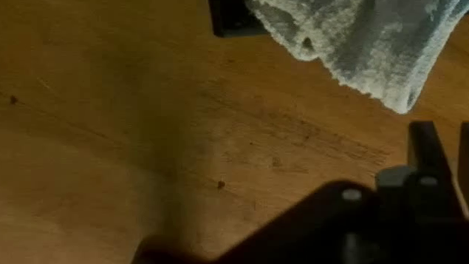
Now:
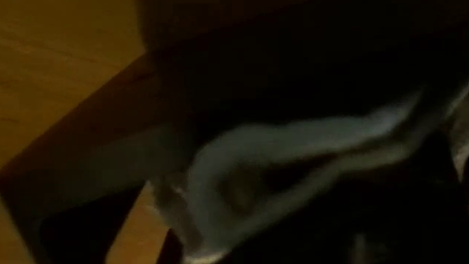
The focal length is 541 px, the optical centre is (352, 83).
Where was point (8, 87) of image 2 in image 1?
out of view
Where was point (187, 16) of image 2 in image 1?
out of view
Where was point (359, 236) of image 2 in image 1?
on the gripper
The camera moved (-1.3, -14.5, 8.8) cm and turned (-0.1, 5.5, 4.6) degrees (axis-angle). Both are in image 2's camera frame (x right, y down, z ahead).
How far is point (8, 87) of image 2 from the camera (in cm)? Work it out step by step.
In image 1: out of view, so can't triangulate
Estimated depth: about 23.6 cm
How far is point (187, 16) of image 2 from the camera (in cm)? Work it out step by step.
In image 1: out of view, so can't triangulate
Estimated depth: about 23.8 cm
